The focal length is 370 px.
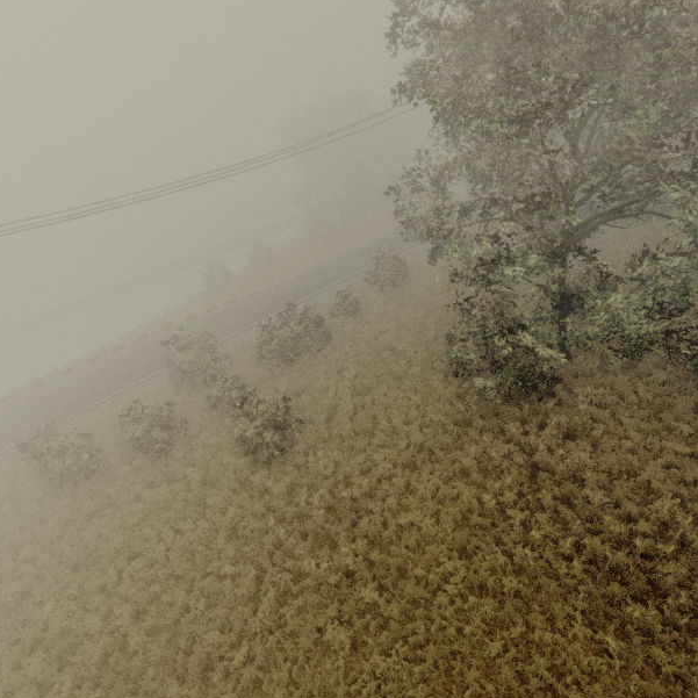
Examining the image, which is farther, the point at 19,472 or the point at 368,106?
the point at 368,106

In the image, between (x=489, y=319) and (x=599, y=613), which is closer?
(x=599, y=613)

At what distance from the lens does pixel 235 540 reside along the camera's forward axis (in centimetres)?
1260

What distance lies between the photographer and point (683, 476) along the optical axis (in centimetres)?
1054

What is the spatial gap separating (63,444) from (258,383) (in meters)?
9.35

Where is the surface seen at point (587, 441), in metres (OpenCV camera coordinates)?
(7.80, 3.04, 12.25)

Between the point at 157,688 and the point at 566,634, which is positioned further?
the point at 157,688

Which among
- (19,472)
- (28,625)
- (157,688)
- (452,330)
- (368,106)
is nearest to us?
(157,688)

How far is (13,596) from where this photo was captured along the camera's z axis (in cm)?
1304

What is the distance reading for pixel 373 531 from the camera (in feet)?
37.4

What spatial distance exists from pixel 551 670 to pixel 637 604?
2.55 meters

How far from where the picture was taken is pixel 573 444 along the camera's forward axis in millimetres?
12012

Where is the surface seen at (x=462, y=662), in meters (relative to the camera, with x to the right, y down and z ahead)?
(2.58, 7.12, 8.46)

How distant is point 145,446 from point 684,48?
78.2ft

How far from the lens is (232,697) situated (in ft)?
28.6

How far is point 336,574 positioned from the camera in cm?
1092

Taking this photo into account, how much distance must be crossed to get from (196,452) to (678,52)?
19411 mm

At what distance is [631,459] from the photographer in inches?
431

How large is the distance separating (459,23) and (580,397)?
12.2 meters

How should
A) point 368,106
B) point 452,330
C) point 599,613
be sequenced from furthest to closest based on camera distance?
1. point 368,106
2. point 452,330
3. point 599,613

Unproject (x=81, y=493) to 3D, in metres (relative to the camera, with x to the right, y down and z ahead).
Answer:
(-11.98, 6.44, 16.55)
